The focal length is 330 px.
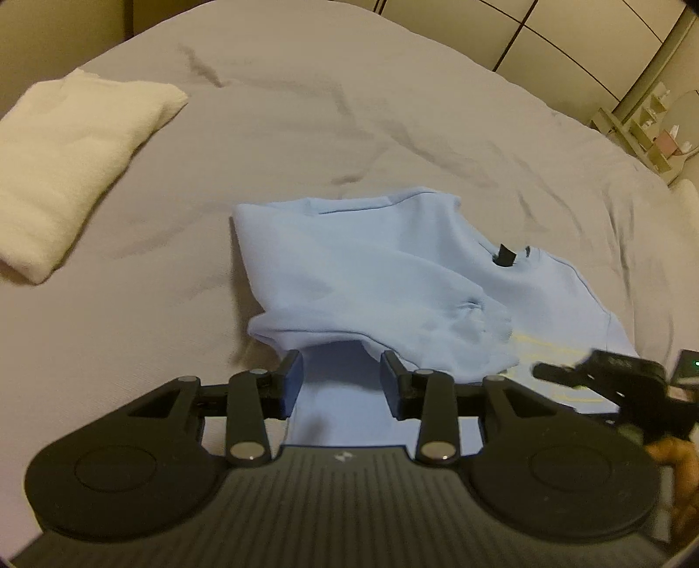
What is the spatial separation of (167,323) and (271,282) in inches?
4.01

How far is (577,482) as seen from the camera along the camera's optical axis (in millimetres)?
42

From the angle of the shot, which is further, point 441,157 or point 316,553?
point 441,157

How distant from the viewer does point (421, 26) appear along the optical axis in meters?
1.353

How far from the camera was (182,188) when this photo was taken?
0.989 ft

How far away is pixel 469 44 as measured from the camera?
1358 millimetres

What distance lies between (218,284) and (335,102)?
0.333 m

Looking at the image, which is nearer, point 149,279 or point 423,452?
point 423,452

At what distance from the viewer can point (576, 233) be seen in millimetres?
509

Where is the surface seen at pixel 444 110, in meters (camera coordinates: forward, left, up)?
(0.541, -0.185, 0.321)

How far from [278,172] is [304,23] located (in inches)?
20.69

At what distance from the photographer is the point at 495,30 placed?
1229 mm

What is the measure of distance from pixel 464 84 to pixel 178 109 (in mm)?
648

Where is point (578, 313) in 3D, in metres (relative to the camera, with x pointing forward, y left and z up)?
(0.391, -0.340, -0.049)

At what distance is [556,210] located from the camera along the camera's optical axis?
1.691 ft

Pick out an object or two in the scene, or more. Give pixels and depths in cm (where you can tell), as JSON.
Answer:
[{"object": "grey bed", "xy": [305, 109], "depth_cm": 41.3}, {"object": "ribbed cuff", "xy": [499, 325]}, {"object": "light blue sweatshirt", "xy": [372, 270]}, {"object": "folded white garment", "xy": [66, 166]}, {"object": "shelf", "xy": [646, 126]}, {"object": "black neck tag", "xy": [504, 255]}]

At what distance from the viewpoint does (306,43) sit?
52.3 cm
